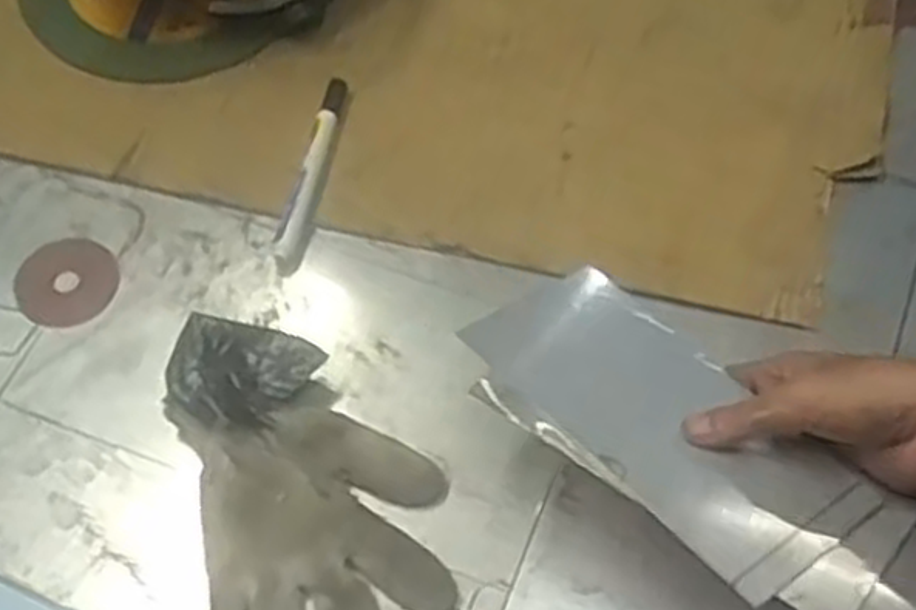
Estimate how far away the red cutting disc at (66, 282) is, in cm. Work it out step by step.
Edges: (13, 282), (119, 282)
True size across the view ≈ 6.8 cm
Apparent size = 119 − 13 = 106 px
Focal length ≈ 1110 px
Distance = focal length × true size ÷ apparent size = 1110 × 6.8 ÷ 106 = 71.2 cm
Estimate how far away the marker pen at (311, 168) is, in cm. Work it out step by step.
Edges: (345, 82), (279, 273)
True size across the view ≈ 13.6 cm
Apparent size = √((345 − 279)² + (273 − 82)²) = 202 px
Distance = focal length × true size ÷ apparent size = 1110 × 13.6 ÷ 202 = 74.7 cm
